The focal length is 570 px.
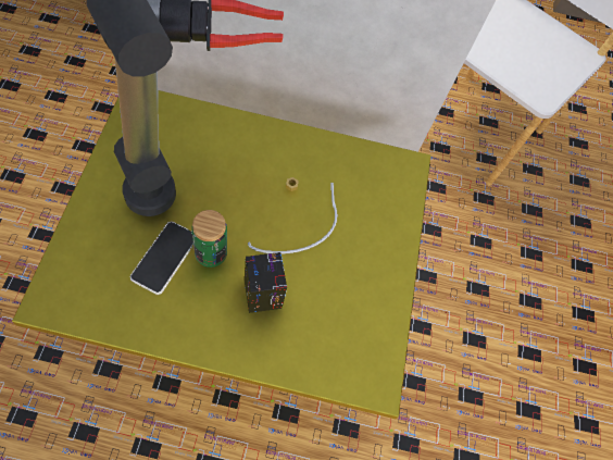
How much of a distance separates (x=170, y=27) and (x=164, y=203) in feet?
1.246

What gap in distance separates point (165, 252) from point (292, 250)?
261mm

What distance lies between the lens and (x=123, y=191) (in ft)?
3.859

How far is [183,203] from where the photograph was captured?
1.218 m

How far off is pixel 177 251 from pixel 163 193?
0.129m

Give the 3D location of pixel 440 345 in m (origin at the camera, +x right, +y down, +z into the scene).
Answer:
(0.457, 0.393, 1.969)

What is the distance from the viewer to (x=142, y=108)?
3.040 ft

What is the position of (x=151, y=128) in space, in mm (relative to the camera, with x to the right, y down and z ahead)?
(-270, -176, 985)

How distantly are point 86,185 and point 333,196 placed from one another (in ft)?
1.751

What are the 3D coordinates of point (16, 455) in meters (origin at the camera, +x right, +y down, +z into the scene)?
(-0.847, 0.658, 1.661)

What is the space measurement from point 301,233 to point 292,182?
4.95 inches

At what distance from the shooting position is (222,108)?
134.3cm

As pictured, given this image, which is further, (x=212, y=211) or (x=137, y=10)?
(x=212, y=211)

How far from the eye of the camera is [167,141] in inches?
50.52

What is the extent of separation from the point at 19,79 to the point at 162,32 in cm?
176.2

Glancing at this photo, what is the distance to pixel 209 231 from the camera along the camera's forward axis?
104.8cm

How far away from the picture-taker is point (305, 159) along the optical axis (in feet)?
4.286

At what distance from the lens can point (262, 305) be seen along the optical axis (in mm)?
1098

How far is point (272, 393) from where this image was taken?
183.0cm
